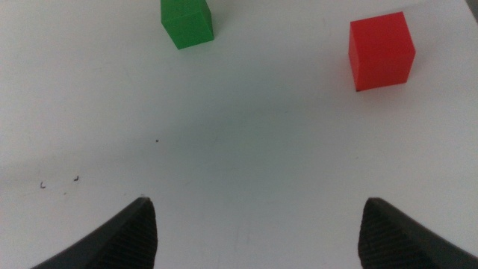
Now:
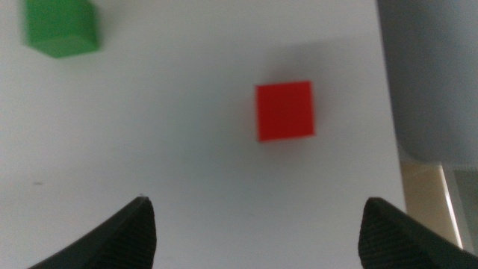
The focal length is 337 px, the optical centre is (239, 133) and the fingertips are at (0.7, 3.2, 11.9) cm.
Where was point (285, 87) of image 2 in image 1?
[380, 21]
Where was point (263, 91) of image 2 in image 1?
[358, 26]
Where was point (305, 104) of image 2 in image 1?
[401, 31]
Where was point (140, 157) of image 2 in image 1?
[245, 113]
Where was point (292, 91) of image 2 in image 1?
[387, 22]
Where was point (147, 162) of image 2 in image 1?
[251, 117]
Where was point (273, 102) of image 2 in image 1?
[370, 33]
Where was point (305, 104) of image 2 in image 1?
[401, 30]
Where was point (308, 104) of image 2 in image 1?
[405, 30]
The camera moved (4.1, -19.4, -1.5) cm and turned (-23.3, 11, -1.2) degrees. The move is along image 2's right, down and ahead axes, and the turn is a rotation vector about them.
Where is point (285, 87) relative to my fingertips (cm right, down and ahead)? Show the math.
In image 1: (380, 21)
Lens distortion: small
Without the rotation = (380, 21) rotated by (23.3, -11, 1.2) degrees = (338, -148)
Disparity in y = -148 - 87 = -235 px
Pixels from centre = -148 - 133 = -281 px
Depth = (focal length * move down - pixels from centre * move ahead) / disparity = (337 * (-19.4) - (-281) * (-1.5)) / (-235) = (-6537.8 - 421.5) / (-235) = -6959.3 / (-235) = 29.6 cm
Right of the camera = (x - centre x) * depth / focal length = (285 - 239) * 29.6 / 337 = 4.0 cm
Down from the camera = (y - centre y) * depth / focal length = (87 - 133) * 29.6 / 337 = -4.0 cm
Offset = (right, down, depth) - fingertips = (4.0, -4.0, 29.6) - (0.7, 3.2, 11.9) = (3.3, -7.2, 17.7) cm
Between the fingers? no
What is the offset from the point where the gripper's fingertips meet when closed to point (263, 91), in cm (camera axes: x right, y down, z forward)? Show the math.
In image 1: (358, 26)
Lens distortion: small
Without the rotation = (358, 26) rotated by (23.3, -11, 1.2) degrees = (312, -144)
Disparity in y = -144 - 91 = -235 px
Pixels from centre = -144 - 133 = -277 px
Depth = (focal length * move down - pixels from centre * move ahead) / disparity = (337 * (-19.4) - (-277) * (-1.5)) / (-235) = (-6537.8 - 415.5) / (-235) = -6953.3 / (-235) = 29.6 cm
Right of the camera = (x - centre x) * depth / focal length = (263 - 239) * 29.6 / 337 = 2.1 cm
Down from the camera = (y - centre y) * depth / focal length = (91 - 133) * 29.6 / 337 = -3.7 cm
Offset = (right, down, depth) - fingertips = (2.1, -3.7, 29.6) - (0.7, 3.2, 11.9) = (1.4, -6.9, 17.7) cm
Between the fingers? no
